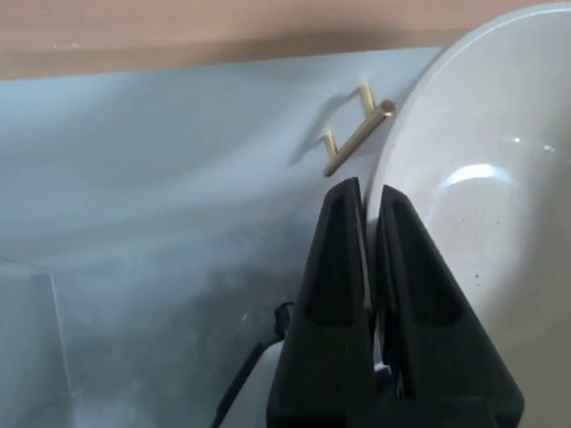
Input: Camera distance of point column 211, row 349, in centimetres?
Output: roughly 88.4 cm
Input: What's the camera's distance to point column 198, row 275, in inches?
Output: roughly 35.5 in
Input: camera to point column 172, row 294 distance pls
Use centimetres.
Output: roughly 88.4 cm
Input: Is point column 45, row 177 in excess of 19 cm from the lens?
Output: yes
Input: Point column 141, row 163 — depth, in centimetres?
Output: roughly 33.9 cm
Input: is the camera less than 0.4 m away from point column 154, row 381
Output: no
